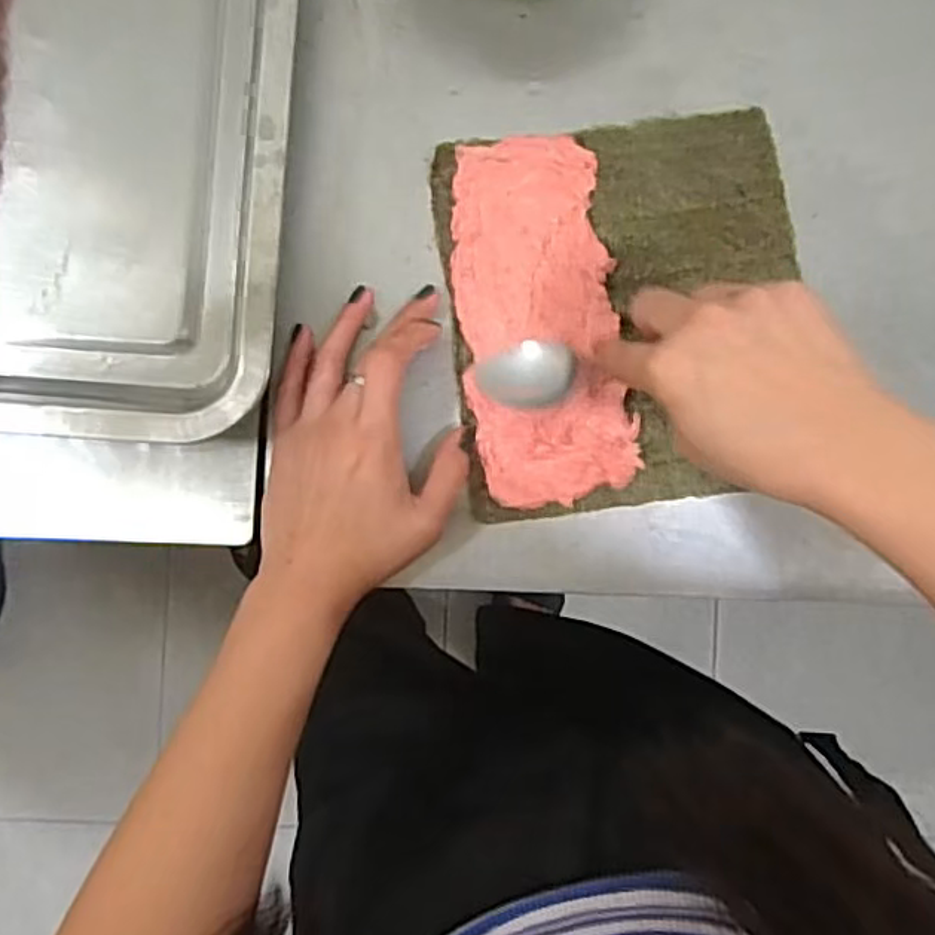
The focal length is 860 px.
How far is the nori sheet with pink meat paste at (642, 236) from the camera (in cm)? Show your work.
Edges: (603, 126), (650, 502)
Actual size ≈ 19.8 cm
Size in pixels = √((650 − 603)² + (502 − 126)²) = 379 px
Depth = focal length × actual size / size in pixels = 860 × 19.8 / 379 = 44.9 cm
